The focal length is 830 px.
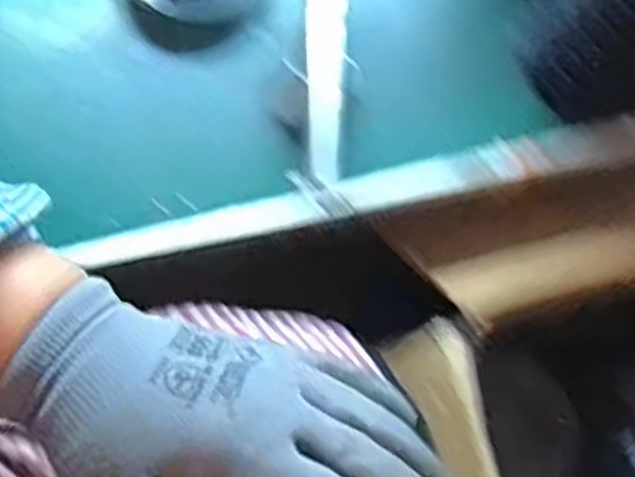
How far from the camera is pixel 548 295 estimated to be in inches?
25.52

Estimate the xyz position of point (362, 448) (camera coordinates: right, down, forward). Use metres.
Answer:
(0.015, 0.073, 0.305)

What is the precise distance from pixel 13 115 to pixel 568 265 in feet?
1.413

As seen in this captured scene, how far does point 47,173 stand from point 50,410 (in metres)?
0.349

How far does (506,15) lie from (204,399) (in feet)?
1.694

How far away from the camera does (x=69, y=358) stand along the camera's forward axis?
284 mm

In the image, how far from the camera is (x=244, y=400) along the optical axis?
0.936ft

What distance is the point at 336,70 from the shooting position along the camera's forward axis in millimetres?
577

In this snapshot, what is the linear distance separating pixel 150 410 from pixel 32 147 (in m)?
0.377

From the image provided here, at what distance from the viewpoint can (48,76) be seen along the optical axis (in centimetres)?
61.6

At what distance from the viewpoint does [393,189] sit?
1.994 feet

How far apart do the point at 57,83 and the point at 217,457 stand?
42.4 centimetres

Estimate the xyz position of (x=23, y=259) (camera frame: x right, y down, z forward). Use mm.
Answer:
(-109, 8, 298)

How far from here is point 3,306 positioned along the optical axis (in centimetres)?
28.3

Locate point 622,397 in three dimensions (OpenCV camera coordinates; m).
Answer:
(0.246, 0.128, 0.737)

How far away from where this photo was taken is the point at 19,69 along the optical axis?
0.612m

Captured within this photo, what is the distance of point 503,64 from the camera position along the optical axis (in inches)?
27.55

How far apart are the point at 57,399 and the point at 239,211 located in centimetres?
31.4
